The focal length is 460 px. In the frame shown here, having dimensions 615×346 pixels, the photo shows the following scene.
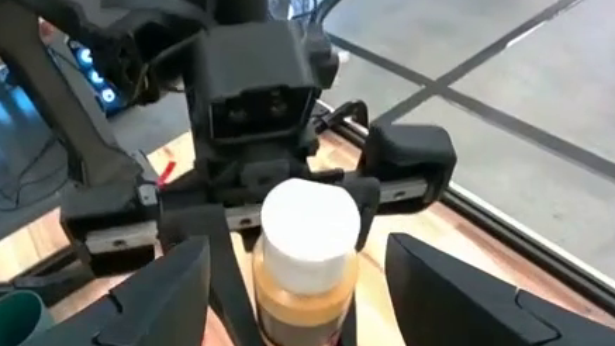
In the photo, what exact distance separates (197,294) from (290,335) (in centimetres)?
6.7

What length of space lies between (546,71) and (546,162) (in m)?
0.62

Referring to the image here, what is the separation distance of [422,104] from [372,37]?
0.68m

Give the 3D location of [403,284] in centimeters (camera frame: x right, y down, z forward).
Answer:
(2.0, 2.4, 10.0)

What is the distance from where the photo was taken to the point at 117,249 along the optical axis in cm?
21.2

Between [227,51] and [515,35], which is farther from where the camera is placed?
[515,35]

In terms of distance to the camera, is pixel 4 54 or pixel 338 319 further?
pixel 4 54

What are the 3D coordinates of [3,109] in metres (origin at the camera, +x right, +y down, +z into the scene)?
(-1.751, -0.370, 2.476)

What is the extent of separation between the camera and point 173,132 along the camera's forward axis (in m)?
2.14

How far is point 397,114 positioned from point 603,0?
1.40m

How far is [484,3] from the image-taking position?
2746 mm

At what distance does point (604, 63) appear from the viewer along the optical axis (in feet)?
7.26

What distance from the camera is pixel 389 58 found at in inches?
97.65

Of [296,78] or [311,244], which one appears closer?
[311,244]

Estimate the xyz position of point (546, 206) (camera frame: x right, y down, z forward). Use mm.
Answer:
(839, 117, 1689)

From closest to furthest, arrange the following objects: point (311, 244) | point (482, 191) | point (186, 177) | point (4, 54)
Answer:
point (311, 244)
point (186, 177)
point (4, 54)
point (482, 191)

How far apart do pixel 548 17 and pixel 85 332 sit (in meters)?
2.92

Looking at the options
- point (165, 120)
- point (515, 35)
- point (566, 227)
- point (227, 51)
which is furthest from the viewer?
point (515, 35)

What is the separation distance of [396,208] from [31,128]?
254.5cm

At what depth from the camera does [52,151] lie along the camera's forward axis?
2.12 meters

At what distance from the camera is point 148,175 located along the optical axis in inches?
28.53

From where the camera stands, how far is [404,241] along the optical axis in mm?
103

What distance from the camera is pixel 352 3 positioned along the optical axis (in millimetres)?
2981
